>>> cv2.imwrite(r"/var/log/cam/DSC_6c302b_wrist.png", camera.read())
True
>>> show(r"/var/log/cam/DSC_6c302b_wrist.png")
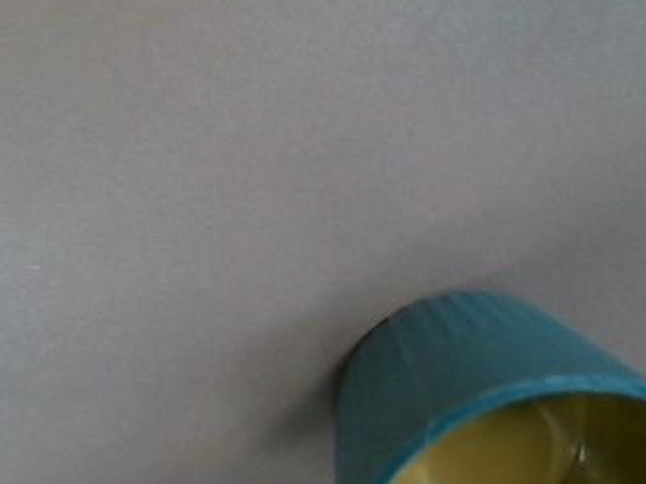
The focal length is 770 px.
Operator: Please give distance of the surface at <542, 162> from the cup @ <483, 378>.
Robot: approx. 0.097 m
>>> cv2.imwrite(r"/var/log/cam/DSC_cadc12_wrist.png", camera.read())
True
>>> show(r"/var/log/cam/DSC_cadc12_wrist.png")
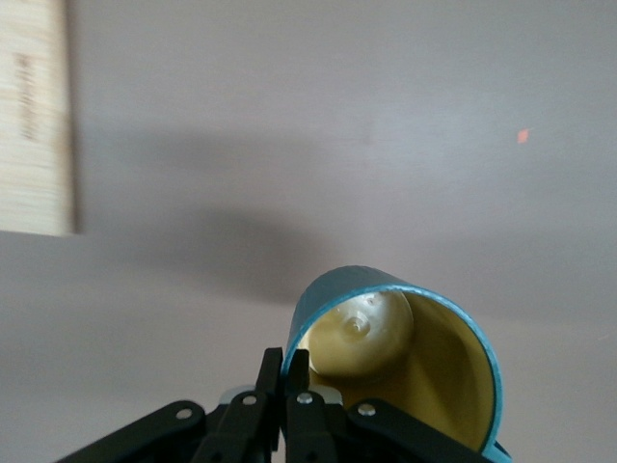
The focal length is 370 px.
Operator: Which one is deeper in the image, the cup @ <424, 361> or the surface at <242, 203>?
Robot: the surface at <242, 203>
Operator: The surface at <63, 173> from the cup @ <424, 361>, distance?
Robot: approx. 0.337 m
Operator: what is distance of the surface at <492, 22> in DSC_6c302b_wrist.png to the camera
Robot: approx. 0.210 m
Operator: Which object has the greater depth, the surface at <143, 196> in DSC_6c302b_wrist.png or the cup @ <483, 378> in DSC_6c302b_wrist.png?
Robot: the surface at <143, 196> in DSC_6c302b_wrist.png
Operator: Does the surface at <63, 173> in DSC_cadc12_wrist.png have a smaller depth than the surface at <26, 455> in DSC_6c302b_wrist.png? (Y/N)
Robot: N
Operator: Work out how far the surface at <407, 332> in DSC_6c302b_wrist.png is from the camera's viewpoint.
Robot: approx. 0.192 m
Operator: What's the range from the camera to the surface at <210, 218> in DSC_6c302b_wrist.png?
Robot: approx. 0.216 m
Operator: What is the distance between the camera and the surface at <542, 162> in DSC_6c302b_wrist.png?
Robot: approx. 0.214 m
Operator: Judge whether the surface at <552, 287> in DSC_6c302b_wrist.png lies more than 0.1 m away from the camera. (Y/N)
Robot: Y
